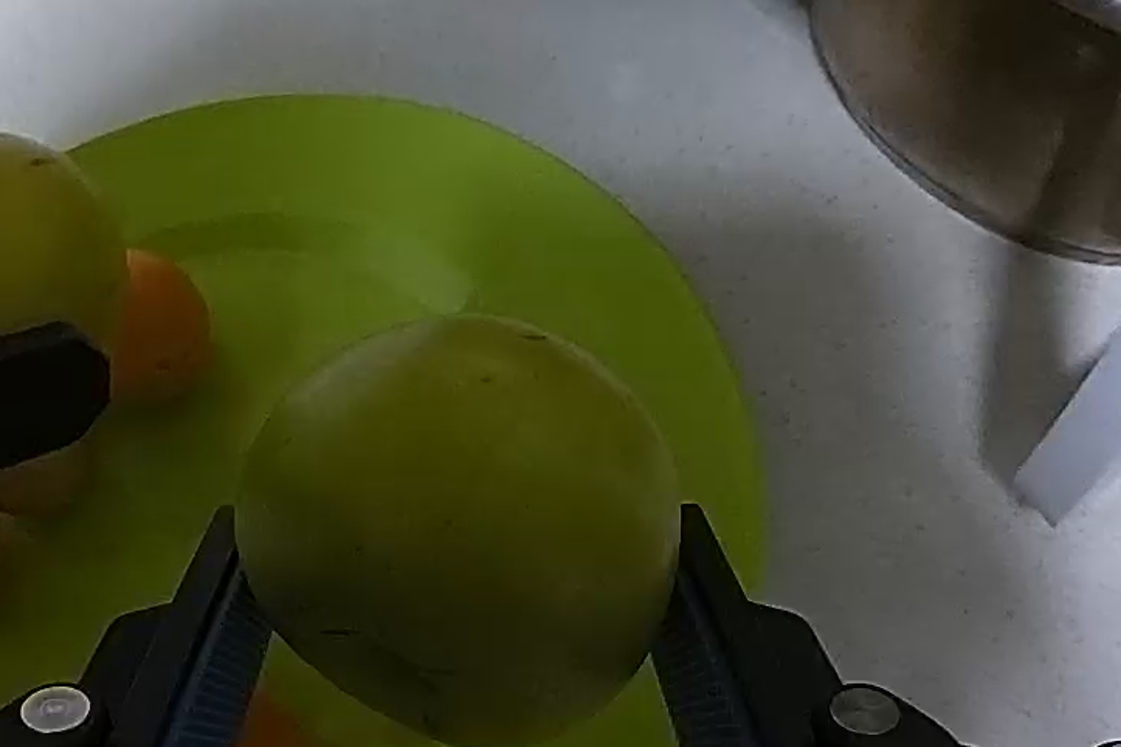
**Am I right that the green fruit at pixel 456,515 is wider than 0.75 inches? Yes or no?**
Yes.

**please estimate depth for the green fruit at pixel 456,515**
The camera is 3.4 inches from the green fruit at pixel 456,515.

